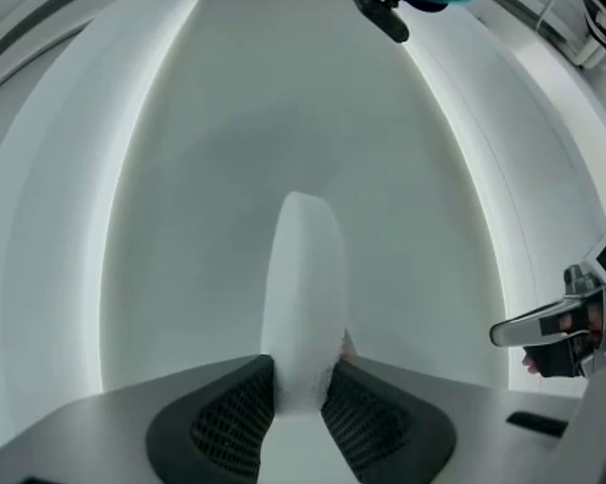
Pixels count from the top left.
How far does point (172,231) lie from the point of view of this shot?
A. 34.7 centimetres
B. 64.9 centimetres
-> A
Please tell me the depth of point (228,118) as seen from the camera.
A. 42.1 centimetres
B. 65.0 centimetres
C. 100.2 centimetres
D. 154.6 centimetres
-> A
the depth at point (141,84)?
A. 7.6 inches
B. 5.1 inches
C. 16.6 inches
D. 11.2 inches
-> C
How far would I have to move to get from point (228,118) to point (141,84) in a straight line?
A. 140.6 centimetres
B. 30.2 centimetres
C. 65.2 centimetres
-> B
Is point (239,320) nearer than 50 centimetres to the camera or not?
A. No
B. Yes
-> B
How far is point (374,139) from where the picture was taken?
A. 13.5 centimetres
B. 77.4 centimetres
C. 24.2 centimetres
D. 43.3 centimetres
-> D
